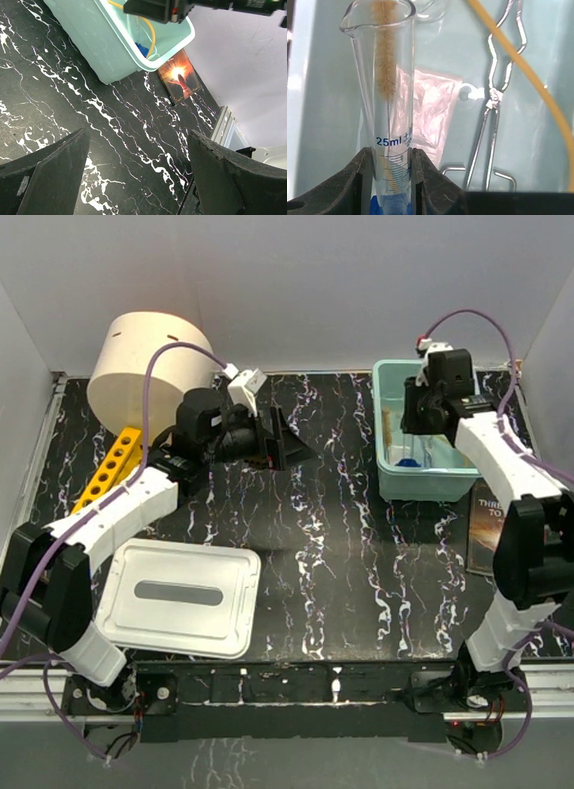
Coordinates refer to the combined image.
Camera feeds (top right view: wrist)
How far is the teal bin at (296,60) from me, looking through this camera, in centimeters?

13.7

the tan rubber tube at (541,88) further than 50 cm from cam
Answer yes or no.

No.

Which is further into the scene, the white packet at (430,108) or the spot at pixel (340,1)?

white packet at (430,108)

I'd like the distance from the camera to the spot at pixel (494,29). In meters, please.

0.267

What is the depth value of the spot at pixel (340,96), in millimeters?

188

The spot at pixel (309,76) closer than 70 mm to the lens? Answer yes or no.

No.

